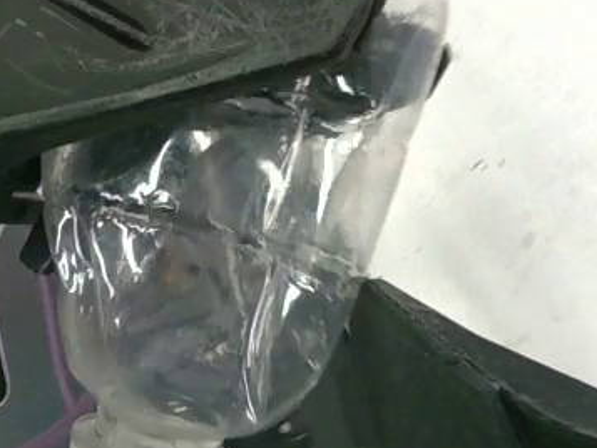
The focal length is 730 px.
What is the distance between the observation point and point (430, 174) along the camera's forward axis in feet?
1.80

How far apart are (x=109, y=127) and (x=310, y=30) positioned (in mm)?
38

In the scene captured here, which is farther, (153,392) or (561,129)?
(561,129)

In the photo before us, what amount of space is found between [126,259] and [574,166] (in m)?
0.44

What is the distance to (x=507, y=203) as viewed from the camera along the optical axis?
1.717 feet

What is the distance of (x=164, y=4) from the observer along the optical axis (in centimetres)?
11.5

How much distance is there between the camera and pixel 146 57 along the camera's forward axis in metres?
0.12

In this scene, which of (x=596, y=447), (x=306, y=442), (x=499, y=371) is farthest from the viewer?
(x=306, y=442)

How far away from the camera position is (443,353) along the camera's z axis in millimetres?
101

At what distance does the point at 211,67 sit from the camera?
11.0cm

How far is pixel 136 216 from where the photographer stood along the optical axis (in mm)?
127

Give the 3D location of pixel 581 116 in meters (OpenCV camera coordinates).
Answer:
(0.183, -0.072, 0.510)

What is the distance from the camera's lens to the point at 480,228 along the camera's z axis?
1.734 feet

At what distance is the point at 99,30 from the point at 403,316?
6.8 centimetres

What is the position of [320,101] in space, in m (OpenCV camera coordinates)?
(0.003, -0.021, 0.128)

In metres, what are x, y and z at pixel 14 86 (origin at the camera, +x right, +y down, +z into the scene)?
(-0.052, -0.025, 0.125)

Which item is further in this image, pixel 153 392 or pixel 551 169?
pixel 551 169

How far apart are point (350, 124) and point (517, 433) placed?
0.07 m

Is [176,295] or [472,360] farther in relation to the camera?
[176,295]

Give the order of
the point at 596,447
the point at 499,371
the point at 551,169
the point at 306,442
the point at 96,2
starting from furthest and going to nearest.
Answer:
1. the point at 306,442
2. the point at 551,169
3. the point at 96,2
4. the point at 499,371
5. the point at 596,447

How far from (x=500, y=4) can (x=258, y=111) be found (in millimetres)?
462

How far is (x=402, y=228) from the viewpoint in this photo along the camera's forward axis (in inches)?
21.77
